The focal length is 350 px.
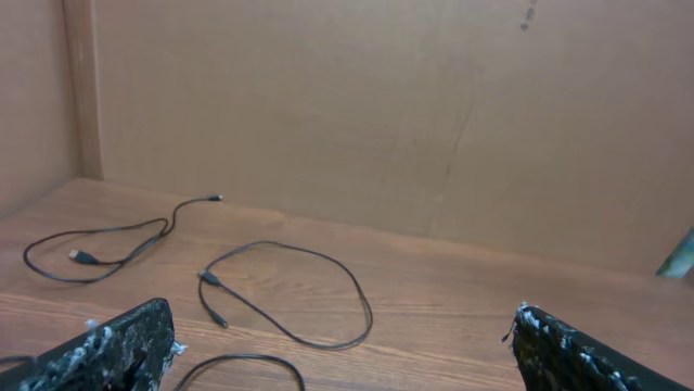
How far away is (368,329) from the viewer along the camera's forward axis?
590 millimetres

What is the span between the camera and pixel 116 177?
2.770 feet

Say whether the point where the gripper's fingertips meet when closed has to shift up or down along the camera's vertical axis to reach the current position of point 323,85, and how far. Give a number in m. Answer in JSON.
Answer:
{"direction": "up", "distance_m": 0.272}

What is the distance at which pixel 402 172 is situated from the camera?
84.5cm

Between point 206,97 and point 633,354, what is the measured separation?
1.004 metres

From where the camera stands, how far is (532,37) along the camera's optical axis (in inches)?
28.06

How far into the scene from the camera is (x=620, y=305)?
2.632ft

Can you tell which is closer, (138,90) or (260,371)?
(260,371)

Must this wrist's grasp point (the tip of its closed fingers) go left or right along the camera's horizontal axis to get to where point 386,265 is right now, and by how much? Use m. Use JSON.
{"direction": "right", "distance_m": 0.084}

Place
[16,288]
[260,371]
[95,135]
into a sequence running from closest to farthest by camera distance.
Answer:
[260,371]
[16,288]
[95,135]

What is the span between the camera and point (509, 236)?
92.3cm

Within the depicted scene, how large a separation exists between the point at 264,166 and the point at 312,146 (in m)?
0.128

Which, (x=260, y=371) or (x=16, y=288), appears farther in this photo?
(x=16, y=288)

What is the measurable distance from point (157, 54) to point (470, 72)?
660 millimetres

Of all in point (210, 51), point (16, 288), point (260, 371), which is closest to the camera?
point (260, 371)

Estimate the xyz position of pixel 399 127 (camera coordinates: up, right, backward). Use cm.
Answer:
(15.5, 11.6, -79.9)

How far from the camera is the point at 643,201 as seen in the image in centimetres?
88.2

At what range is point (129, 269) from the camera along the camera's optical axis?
0.600m

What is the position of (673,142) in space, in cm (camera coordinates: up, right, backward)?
(12.4, 75.9, -81.3)

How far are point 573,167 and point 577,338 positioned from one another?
921 millimetres

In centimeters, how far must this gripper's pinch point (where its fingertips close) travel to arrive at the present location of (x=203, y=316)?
52.6

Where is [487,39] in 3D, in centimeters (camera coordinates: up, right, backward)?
(32.0, 28.5, -71.6)

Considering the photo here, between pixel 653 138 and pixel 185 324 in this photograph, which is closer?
pixel 185 324

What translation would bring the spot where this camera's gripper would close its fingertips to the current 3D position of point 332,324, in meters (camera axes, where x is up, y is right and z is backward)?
(-0.179, -0.025, -0.491)

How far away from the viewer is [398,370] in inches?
20.84

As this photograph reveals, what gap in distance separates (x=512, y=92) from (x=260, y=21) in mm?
552

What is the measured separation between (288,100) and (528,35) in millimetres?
515
